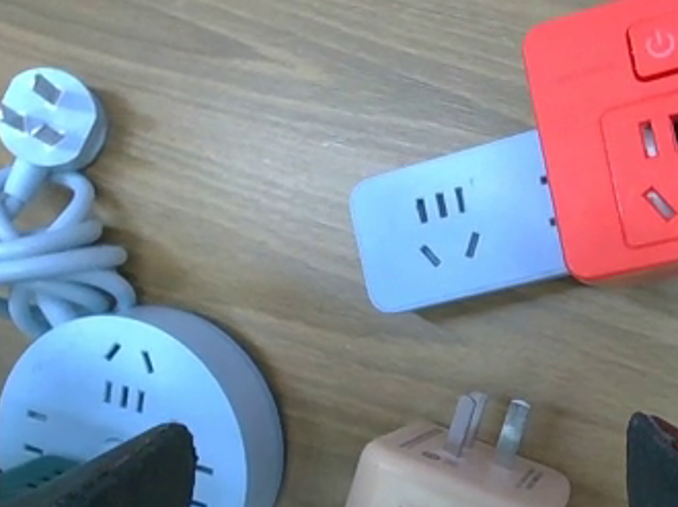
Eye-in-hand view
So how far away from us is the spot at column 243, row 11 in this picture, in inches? 12.3 inches.
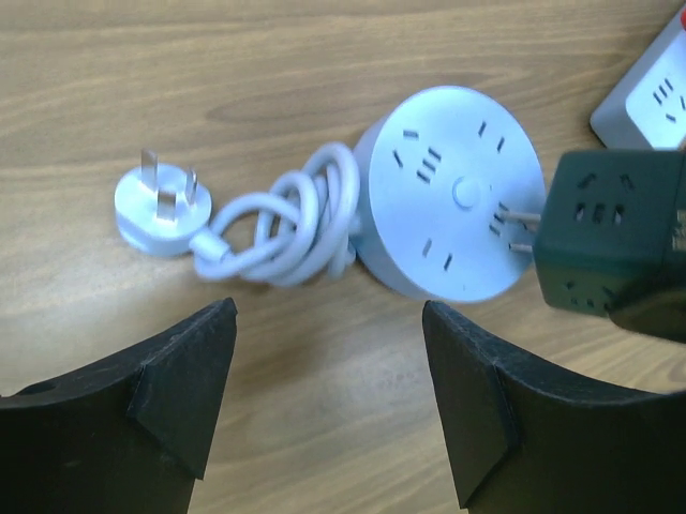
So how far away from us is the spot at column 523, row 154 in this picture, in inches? 8.1 inches.
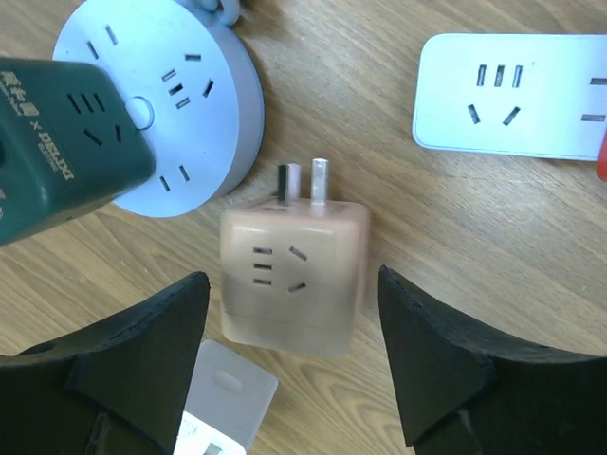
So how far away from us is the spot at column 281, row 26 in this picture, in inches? 7.0 inches.
